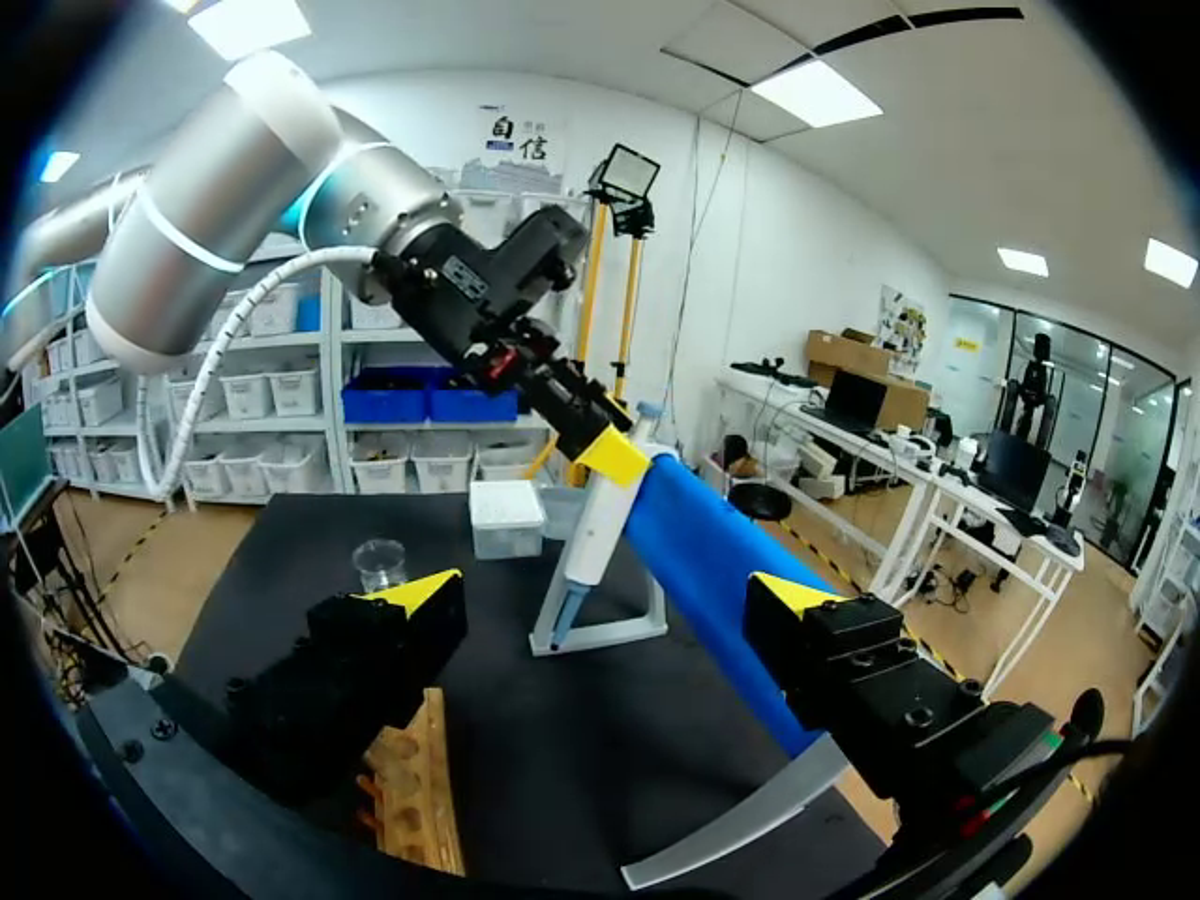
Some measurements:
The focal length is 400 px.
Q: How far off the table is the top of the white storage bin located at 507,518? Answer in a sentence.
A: It reaches 0.062 metres.
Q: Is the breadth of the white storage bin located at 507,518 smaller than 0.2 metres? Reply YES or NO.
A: YES
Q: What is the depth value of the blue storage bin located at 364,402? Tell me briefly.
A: About 1.541 metres.
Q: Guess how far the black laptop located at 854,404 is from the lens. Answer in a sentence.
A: The depth is 1.760 metres.
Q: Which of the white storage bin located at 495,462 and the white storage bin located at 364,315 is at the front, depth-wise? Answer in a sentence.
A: It's the white storage bin located at 364,315.
